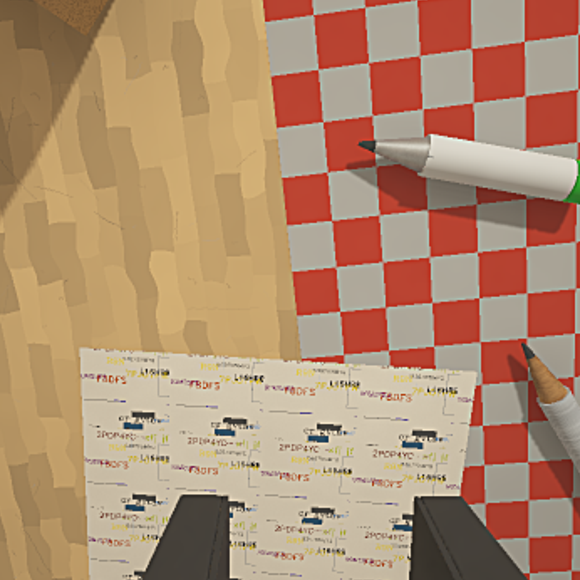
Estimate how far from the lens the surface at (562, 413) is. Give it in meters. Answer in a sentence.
The range from the camera to the surface at (562, 413) is 0.261 m.
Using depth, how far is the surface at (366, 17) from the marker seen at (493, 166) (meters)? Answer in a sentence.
The distance of the surface at (366, 17) from the marker seen at (493, 166) is about 0.089 m.
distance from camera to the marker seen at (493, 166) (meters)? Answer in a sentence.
From the viewpoint of this photo, the marker seen at (493, 166) is 0.237 m away.
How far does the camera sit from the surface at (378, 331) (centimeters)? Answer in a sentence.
The distance from the camera to the surface at (378, 331) is 27.2 cm.
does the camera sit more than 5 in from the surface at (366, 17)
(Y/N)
Y
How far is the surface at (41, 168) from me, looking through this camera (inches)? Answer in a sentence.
The camera sees the surface at (41, 168) at a depth of 10.2 in.
